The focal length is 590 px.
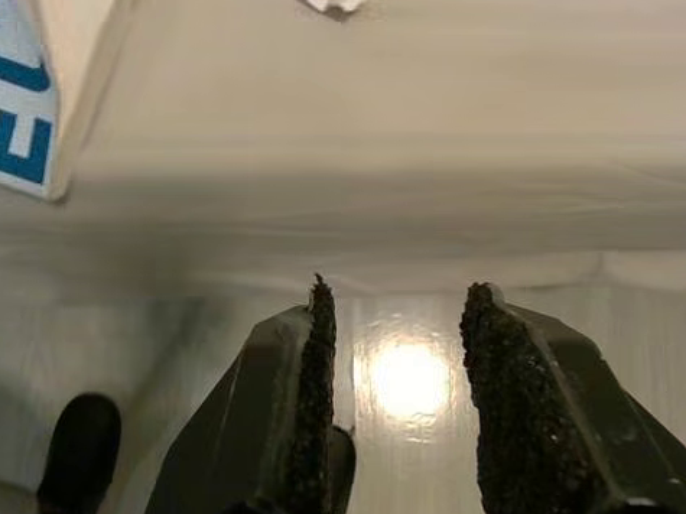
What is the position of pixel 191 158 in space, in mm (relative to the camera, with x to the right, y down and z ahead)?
(-62, -41, 242)

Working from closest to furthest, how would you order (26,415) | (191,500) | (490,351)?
(191,500) < (490,351) < (26,415)

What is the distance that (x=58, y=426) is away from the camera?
630mm

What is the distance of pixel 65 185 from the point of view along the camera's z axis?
0.780 ft

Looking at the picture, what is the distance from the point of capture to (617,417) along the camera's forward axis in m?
0.065

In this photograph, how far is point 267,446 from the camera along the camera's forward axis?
6.4 cm

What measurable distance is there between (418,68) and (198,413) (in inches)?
8.11

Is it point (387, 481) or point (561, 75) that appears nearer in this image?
point (561, 75)

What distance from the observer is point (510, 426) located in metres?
0.080

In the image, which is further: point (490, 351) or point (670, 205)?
point (670, 205)

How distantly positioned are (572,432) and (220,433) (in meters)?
0.039

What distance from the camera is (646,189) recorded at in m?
0.280

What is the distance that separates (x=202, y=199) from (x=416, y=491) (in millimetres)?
492

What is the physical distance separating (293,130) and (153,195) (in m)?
0.069

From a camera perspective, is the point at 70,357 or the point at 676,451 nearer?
the point at 676,451

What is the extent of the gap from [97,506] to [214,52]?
56.2 cm

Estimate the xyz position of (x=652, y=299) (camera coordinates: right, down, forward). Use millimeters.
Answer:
(363, 50, 690)

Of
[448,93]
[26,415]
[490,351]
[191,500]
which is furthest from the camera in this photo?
[26,415]

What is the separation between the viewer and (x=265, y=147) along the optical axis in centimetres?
24.4

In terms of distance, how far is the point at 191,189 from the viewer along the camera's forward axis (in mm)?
254

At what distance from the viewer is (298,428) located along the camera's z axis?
0.227 ft

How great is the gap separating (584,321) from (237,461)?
685 mm

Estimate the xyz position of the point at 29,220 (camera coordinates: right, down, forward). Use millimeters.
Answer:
(-142, -17, 265)
